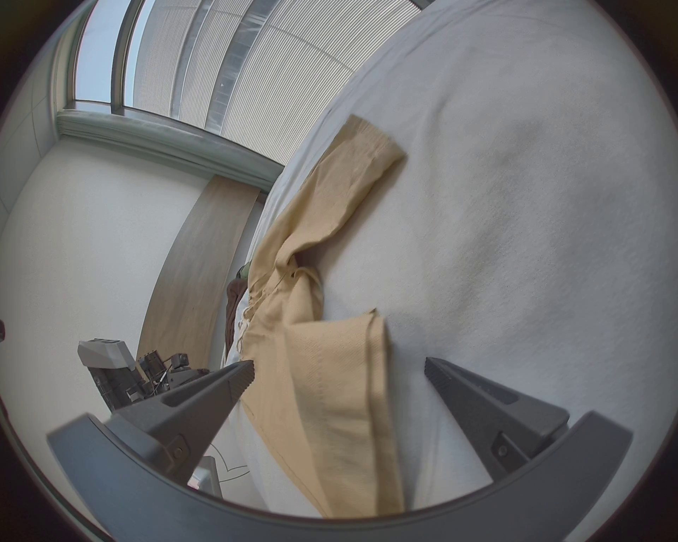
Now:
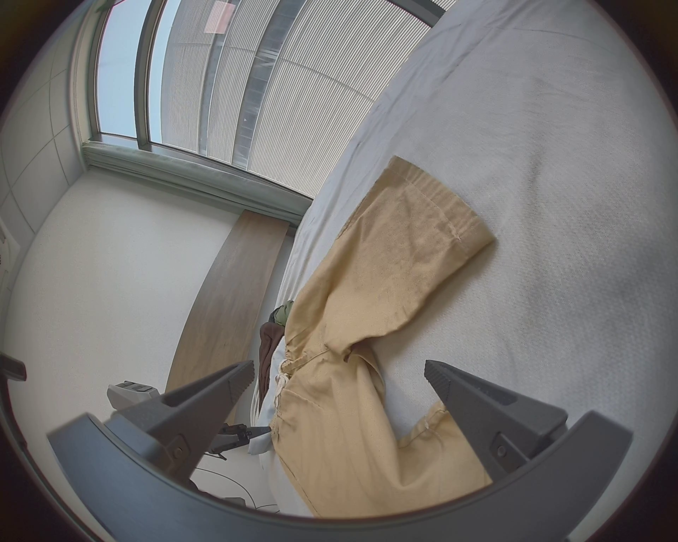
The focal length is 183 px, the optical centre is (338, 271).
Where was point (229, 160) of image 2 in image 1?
[202, 125]
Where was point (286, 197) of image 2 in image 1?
[258, 162]
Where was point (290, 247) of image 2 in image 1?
[259, 213]
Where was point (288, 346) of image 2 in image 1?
[251, 293]
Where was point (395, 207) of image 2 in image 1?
[346, 153]
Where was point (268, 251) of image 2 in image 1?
[238, 216]
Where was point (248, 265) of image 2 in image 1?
[217, 229]
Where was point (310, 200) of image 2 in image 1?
[282, 167]
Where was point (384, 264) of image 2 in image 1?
[331, 197]
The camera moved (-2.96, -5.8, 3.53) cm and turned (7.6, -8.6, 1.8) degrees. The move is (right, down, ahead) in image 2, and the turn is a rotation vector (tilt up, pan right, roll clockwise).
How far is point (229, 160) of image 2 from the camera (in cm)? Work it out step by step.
Match in image 1: (202, 125)
Lens distortion: too large to triangulate
Depth by eye: about 116.3 cm
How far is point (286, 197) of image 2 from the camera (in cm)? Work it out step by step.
Match in image 1: (258, 162)
Lens distortion: too large to triangulate
Depth by eye: about 124.6 cm
